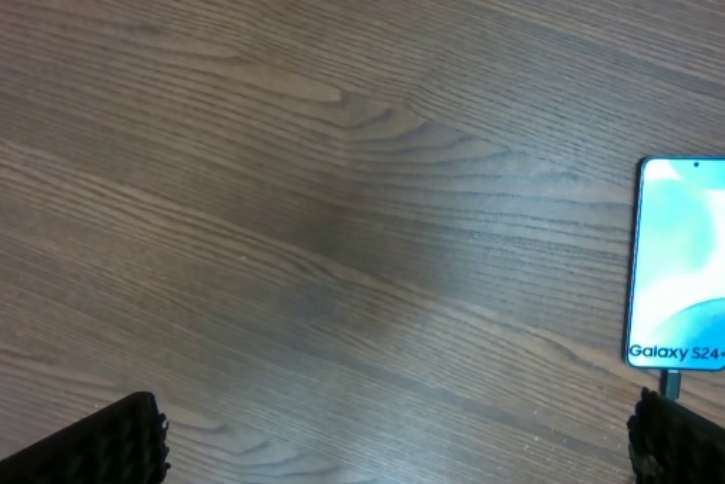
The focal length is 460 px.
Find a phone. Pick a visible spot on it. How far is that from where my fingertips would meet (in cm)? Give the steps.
Where the fingertips would meet: pixel (380, 421), depth: about 9.5 cm
Phone: pixel (691, 192), depth: about 33.0 cm
Forward = object depth - fingertip depth = 33.0 - 9.5 = 23.5 cm
Right of the fingertips: about 22.2 cm
Down from the fingertips: about -8.0 cm
Total distance = sqrt(forward^2 + right^2 + down^2) = sqrt(23.5^2 + 22.2^2 + (-8.0)^2) = 33.3 cm
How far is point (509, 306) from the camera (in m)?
0.356
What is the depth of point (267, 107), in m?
0.350
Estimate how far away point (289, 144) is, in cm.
35.2
